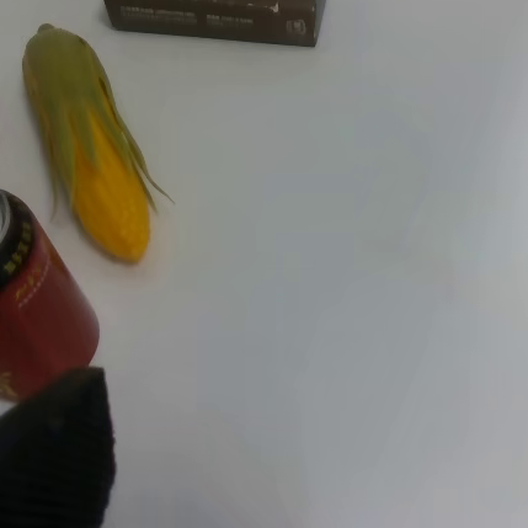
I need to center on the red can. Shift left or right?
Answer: Left
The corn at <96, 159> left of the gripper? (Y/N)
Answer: Y
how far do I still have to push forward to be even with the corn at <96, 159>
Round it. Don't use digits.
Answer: Thirty-one centimetres
